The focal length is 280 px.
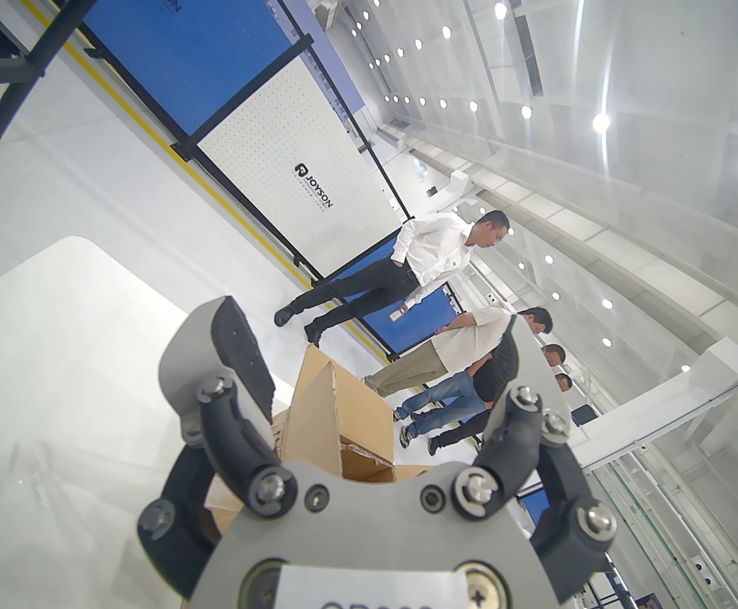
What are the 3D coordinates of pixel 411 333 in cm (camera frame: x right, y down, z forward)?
(44.4, 34.9, 333.8)

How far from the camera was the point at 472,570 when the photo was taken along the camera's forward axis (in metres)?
0.048

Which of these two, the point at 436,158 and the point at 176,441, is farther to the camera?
the point at 436,158

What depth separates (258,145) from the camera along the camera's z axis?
2085 mm

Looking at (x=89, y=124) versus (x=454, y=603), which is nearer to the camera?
(x=454, y=603)

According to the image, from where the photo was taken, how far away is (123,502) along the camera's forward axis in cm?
29.9

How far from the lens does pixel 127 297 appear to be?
438mm

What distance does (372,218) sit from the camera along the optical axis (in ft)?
8.408

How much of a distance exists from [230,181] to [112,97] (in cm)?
85.8

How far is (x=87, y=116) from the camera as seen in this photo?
1371 millimetres

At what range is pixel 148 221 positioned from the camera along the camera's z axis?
139.0cm

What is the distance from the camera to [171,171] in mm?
1795

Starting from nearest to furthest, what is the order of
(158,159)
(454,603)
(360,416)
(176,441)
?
(454,603), (176,441), (360,416), (158,159)

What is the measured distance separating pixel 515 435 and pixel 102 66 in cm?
304.9

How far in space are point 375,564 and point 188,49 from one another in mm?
2739

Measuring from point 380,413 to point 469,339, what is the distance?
1673 millimetres

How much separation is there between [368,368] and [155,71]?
290.8 centimetres

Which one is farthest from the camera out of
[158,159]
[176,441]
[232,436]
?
[158,159]

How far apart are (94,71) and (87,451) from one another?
8.697 ft

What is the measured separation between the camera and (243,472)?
0.211 feet

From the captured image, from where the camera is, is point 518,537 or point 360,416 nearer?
point 518,537

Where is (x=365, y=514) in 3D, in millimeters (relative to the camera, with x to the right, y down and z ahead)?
(-2, 44, 57)

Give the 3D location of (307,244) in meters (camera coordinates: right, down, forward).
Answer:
(-0.638, -0.571, 2.609)
